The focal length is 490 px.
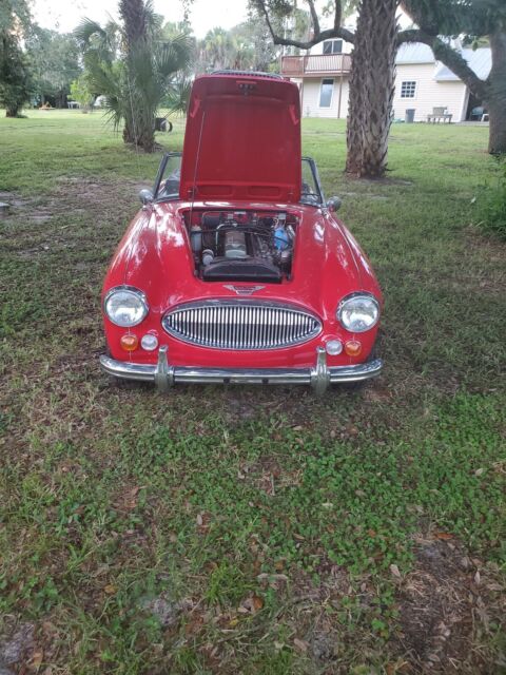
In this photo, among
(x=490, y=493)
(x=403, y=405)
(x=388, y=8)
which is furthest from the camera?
(x=388, y=8)

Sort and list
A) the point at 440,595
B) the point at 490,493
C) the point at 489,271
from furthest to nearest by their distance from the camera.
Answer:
the point at 489,271 > the point at 490,493 > the point at 440,595

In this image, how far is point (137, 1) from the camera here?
11359mm

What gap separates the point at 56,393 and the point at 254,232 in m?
1.69

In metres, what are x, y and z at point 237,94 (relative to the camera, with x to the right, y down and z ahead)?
(-0.11, -1.75, 3.55)

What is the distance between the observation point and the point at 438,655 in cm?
164

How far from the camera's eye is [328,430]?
2711mm

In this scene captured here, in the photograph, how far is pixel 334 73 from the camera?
30.3 meters

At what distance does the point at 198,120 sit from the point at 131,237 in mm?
1177

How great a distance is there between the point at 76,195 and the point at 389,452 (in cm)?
715

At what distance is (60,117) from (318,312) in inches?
1129

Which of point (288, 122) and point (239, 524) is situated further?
point (288, 122)

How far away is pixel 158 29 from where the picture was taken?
1289 cm

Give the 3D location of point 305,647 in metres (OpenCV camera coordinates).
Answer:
(0.17, 1.03, 1.64)

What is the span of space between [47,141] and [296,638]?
1564 centimetres

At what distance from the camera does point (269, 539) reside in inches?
79.7

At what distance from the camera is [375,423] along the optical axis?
2.79m

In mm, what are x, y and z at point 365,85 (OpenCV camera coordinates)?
(2026, -4537, 8906)

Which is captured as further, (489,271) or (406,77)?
(406,77)

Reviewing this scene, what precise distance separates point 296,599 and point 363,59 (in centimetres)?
941

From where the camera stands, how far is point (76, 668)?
1556 mm

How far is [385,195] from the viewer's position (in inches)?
333

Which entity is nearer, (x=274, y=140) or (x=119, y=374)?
(x=119, y=374)
